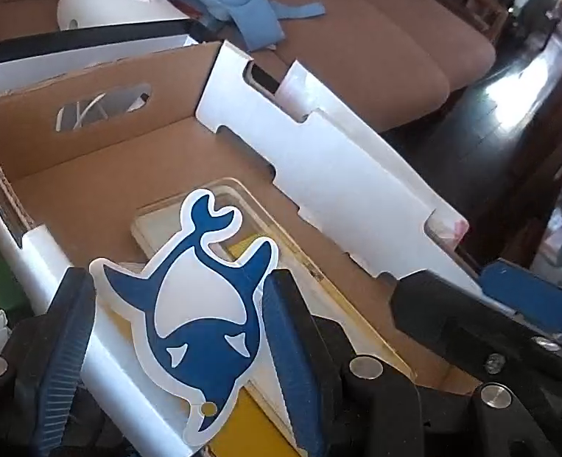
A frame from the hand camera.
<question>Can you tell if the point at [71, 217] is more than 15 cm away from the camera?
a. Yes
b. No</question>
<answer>a. Yes</answer>
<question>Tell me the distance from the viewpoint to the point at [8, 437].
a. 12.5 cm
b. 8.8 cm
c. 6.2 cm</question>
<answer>c. 6.2 cm</answer>
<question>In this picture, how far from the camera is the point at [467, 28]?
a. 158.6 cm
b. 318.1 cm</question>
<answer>a. 158.6 cm</answer>
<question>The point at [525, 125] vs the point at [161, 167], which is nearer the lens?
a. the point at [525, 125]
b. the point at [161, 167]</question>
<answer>b. the point at [161, 167]</answer>
